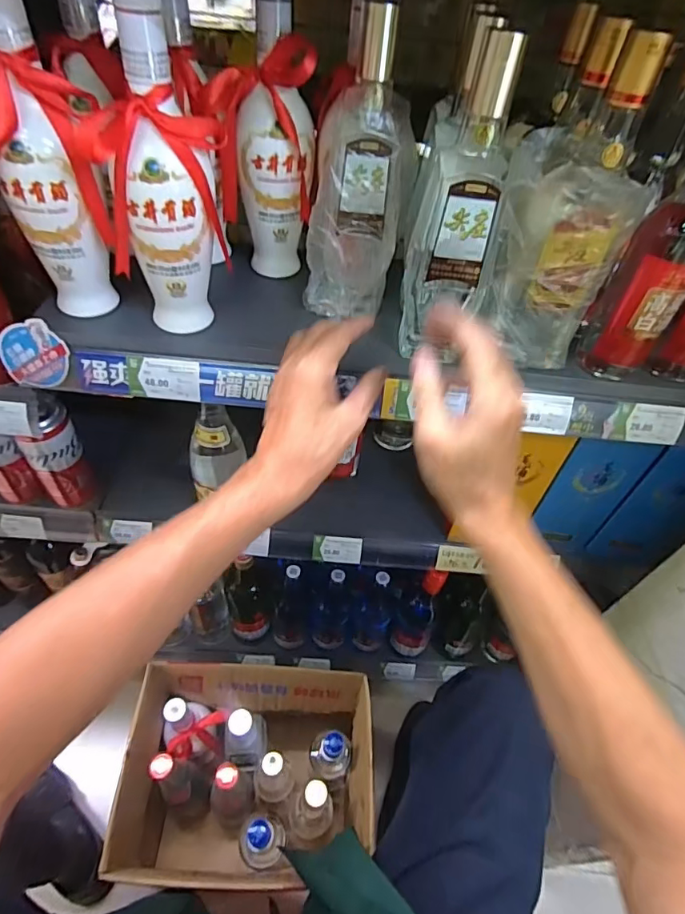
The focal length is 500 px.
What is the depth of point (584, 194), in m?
0.397
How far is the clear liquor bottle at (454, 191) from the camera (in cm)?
42.9
